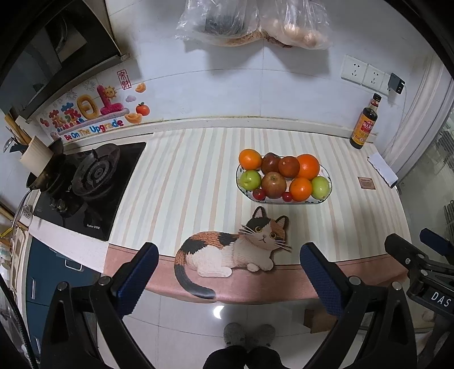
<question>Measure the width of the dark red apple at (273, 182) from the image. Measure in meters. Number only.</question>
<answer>0.062</answer>
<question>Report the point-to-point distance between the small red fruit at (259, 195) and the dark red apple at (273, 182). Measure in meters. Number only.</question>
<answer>0.047</answer>
